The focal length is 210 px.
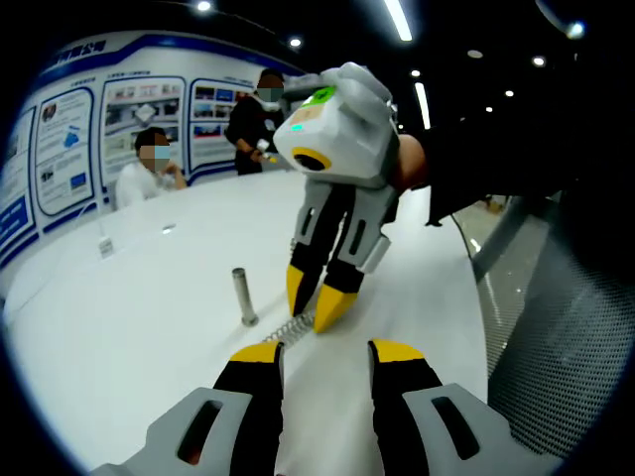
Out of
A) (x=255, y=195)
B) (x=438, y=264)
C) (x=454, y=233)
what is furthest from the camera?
(x=255, y=195)

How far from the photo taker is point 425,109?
9.962ft

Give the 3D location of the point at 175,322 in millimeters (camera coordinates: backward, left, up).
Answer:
(-165, 150, -81)

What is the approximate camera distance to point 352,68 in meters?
0.09

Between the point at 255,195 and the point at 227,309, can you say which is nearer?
the point at 227,309

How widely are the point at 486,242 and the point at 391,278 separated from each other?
200 millimetres

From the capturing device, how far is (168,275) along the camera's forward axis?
0.771 ft

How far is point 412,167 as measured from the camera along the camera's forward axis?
15.3 cm

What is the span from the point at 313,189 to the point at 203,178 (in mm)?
2297

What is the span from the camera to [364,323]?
18.9 centimetres

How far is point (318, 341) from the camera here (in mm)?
168

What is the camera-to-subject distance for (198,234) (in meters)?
0.36

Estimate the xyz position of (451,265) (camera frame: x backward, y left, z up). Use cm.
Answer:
(-29.0, -20.8, -3.5)

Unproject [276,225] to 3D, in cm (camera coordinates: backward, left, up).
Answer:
(-41.5, 9.2, 3.6)

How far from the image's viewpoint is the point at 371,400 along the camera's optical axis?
116 millimetres

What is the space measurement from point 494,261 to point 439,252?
0.11m

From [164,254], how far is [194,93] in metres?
2.23

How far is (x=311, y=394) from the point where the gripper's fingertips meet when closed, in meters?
0.05

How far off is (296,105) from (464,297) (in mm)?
3274

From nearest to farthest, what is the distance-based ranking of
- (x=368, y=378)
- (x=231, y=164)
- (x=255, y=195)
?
(x=368, y=378), (x=255, y=195), (x=231, y=164)

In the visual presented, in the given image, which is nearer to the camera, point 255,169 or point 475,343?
point 475,343

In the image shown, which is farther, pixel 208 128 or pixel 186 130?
pixel 208 128

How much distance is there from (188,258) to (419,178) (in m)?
0.33

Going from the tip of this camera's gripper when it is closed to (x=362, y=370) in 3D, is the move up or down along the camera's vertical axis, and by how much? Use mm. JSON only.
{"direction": "down", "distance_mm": 41}

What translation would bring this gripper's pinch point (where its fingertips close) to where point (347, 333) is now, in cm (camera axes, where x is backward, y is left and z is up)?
(-6.2, -2.0, -2.3)

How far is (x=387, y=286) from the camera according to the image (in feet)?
0.80

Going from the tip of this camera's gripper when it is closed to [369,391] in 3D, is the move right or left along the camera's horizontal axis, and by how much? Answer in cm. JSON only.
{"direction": "right", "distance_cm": 3.1}
